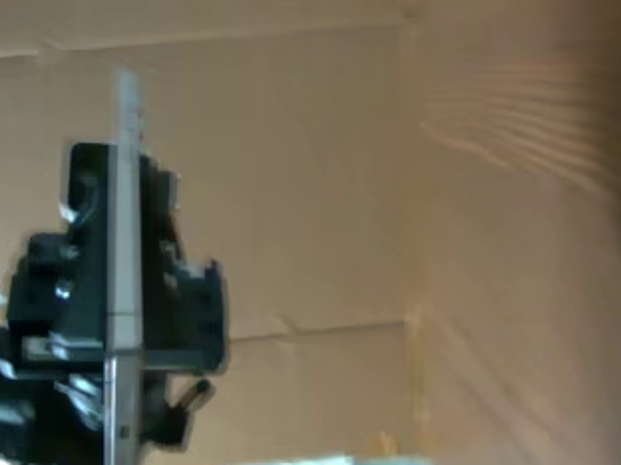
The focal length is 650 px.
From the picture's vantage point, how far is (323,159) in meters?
0.789

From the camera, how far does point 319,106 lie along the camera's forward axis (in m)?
0.770

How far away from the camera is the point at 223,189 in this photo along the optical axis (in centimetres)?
78.3

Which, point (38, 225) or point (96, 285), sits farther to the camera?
point (38, 225)

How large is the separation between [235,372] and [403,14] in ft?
1.595

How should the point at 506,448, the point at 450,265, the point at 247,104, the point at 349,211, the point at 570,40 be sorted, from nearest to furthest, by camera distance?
the point at 570,40, the point at 506,448, the point at 450,265, the point at 247,104, the point at 349,211

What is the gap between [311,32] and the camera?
74.3 cm

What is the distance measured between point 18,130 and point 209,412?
430 mm

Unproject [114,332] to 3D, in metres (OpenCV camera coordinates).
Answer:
(-0.075, 0.039, 0.244)

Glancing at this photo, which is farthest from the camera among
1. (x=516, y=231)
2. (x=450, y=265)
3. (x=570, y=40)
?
(x=450, y=265)

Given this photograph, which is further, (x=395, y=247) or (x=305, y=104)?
(x=395, y=247)

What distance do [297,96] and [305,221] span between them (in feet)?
0.499

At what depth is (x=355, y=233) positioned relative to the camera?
0.822 m

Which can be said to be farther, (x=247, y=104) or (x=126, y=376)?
(x=247, y=104)

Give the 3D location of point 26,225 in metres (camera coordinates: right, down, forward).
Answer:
(-0.337, -0.008, 0.756)

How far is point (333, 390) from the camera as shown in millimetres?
878

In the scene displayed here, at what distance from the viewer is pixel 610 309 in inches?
15.47

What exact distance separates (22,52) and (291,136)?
311 mm

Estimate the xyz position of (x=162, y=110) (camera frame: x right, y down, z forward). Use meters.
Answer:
(-0.170, -0.139, 0.745)

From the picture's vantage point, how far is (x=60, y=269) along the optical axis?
29.0 centimetres

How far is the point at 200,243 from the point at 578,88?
49.7 centimetres

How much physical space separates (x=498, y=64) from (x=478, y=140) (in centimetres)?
7.7

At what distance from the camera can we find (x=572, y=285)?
43.9cm
